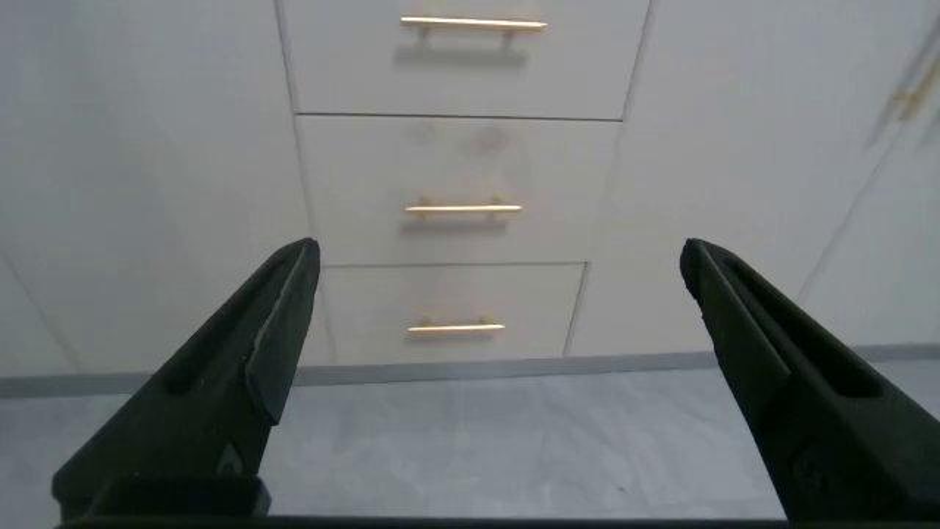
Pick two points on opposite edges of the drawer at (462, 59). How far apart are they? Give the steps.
True size ~ 37.1 cm
Endpoints: (290, 59), (633, 59)
Size in pixels = 633 - 290 = 343 px
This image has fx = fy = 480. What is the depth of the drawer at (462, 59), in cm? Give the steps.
Distance from the camera = focal length * true size / size in pixels = 480 * 37.1 / 343 = 51.9 cm
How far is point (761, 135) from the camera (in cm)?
60.3
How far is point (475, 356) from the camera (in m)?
0.790
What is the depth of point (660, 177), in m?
0.624
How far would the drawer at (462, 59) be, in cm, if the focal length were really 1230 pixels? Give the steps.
Distance from the camera = focal length * true size / size in pixels = 1230 * 37.1 / 343 = 133.0 cm
